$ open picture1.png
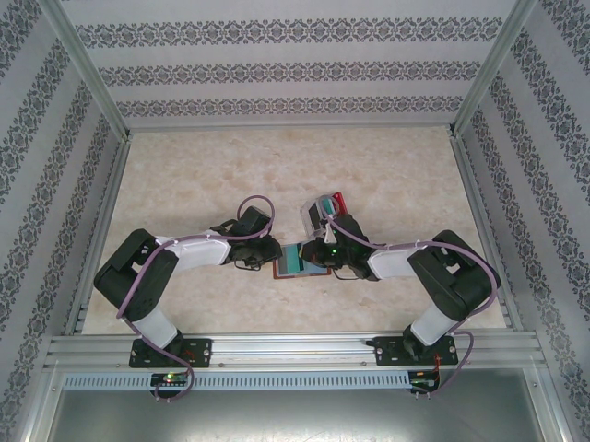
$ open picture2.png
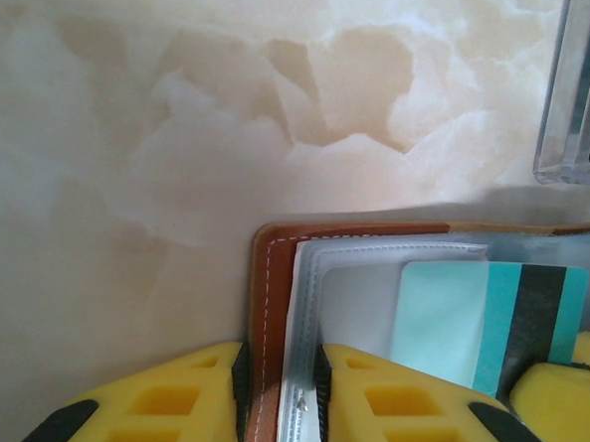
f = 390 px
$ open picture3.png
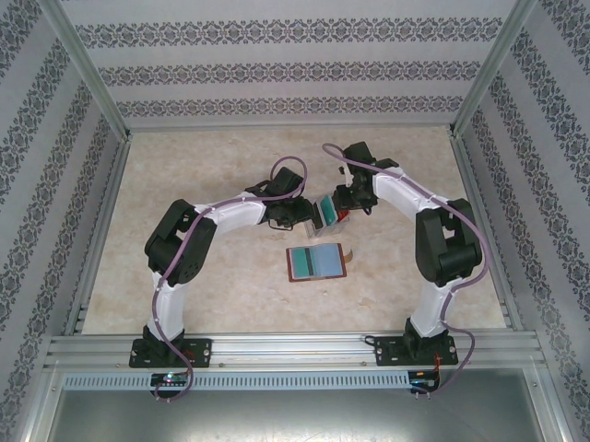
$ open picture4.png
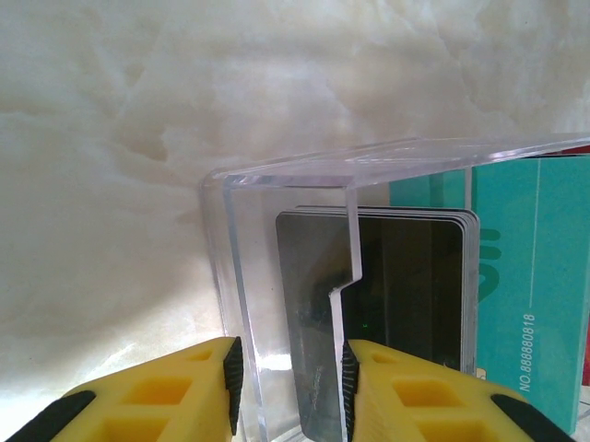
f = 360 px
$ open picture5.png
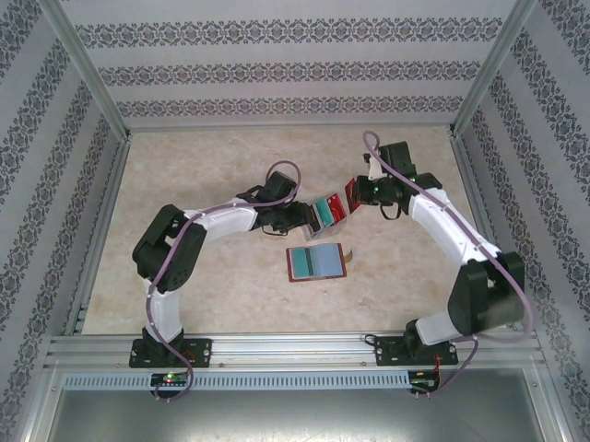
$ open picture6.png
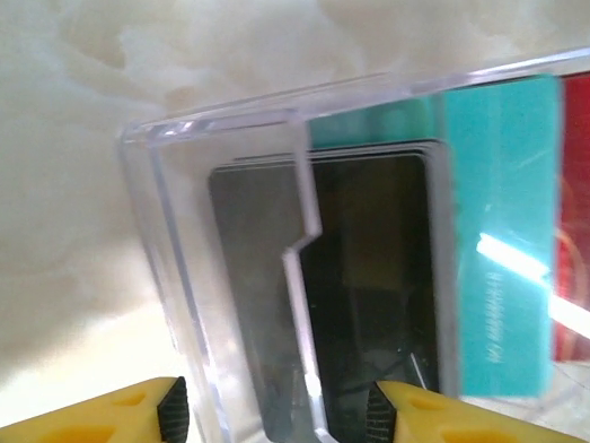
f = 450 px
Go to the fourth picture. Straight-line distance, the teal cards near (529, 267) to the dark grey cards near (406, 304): 4 cm.
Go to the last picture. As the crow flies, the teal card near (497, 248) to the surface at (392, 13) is 9 cm.
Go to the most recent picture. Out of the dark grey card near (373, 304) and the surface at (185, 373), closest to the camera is the dark grey card near (373, 304).
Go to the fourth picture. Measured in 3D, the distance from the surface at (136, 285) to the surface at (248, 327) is 4 cm.
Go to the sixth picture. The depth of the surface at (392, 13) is 15 cm.
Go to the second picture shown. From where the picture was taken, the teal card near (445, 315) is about 11 cm away.
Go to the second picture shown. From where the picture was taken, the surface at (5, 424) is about 7 cm away.
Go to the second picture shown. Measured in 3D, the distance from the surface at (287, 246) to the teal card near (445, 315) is 5 cm.
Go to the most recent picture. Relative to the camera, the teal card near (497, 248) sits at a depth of 11 cm.
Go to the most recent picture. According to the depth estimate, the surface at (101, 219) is 10 cm from the camera.
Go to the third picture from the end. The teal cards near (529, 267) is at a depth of 10 cm.
